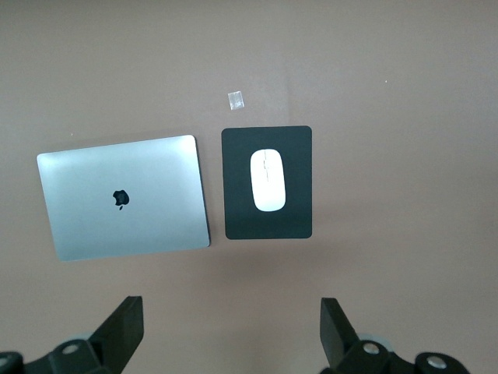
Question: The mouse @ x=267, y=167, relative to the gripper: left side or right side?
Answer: right

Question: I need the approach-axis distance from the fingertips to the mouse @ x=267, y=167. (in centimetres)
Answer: 39.1 centimetres

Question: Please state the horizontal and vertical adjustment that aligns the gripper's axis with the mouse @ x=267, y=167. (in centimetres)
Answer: right 3.8 centimetres, then up 6.9 centimetres

